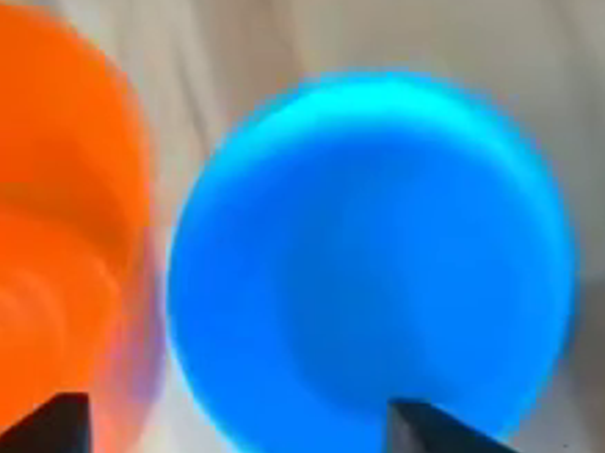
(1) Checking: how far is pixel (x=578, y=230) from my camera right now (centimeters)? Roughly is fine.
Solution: I'd estimate 28 centimeters.
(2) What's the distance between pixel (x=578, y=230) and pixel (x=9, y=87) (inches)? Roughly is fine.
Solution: Roughly 7 inches.
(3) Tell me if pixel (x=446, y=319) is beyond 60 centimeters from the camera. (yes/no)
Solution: No.
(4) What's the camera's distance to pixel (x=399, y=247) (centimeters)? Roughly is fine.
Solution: I'd say 29 centimeters.
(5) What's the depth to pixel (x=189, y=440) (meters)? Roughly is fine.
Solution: Approximately 0.31 meters.
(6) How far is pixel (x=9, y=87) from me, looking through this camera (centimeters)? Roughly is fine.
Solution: Roughly 16 centimeters from the viewpoint.
